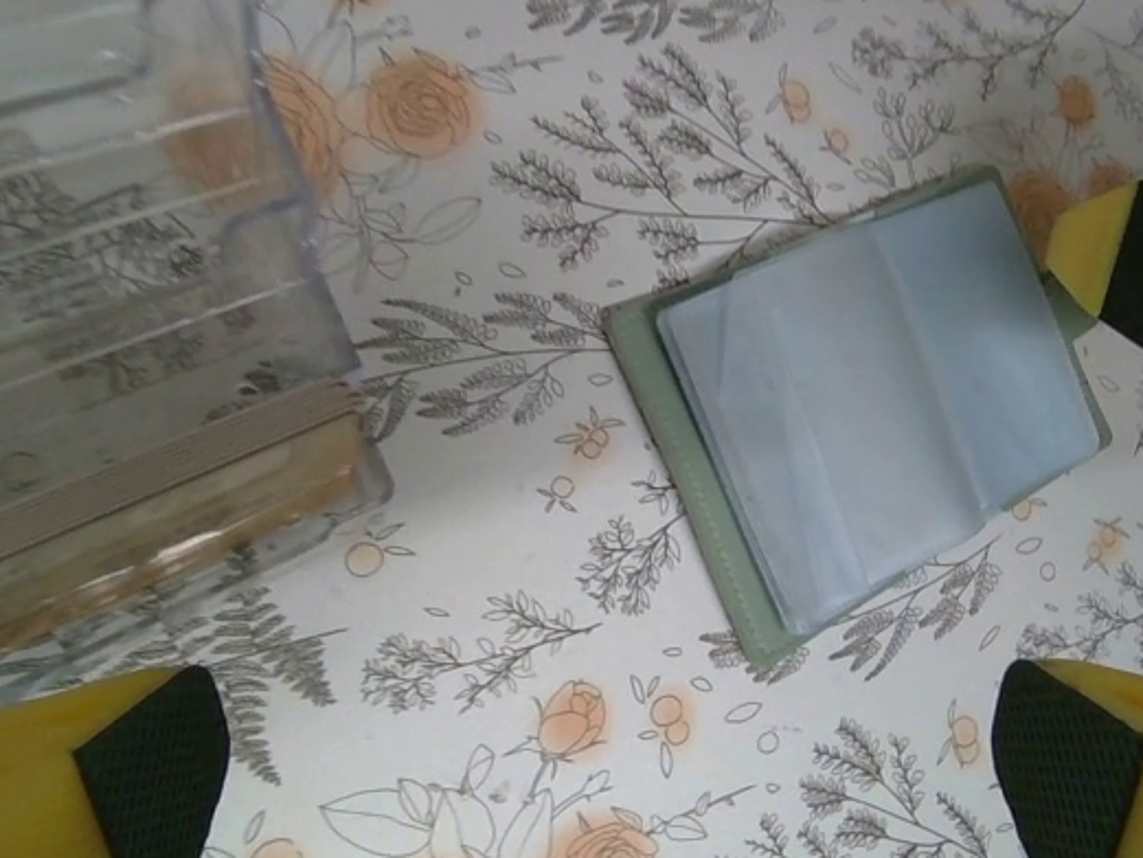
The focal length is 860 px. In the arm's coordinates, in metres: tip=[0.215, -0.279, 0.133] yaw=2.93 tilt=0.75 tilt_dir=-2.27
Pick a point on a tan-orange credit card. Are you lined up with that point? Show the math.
Tan-orange credit card: at (126, 525)
Where the gripper would land if it went straight down: (405, 631)
Offset right in the image ~ -0.055 m
Offset up in the image ~ 0.023 m
Image right, in the arm's axes = (cos(yaw), sin(yaw)) = (cos(2.93), sin(2.93)) = (-0.978, 0.210)
Image up, in the arm's axes = (-sin(yaw), cos(yaw)) = (-0.210, -0.978)
Move = offset right * image right + offset up * image up = -0.055 * (-0.978, 0.210) + 0.023 * (-0.210, -0.978) = (0.049, -0.034) m
Target = tip + move = (0.215, -0.279) + (0.049, -0.034) = (0.264, -0.313) m
Distance to move = sqrt(0.049**2 + (-0.034)**2) = 0.060 m
Lined up (within 0.02 m)? 0.060 >= 0.02, so no
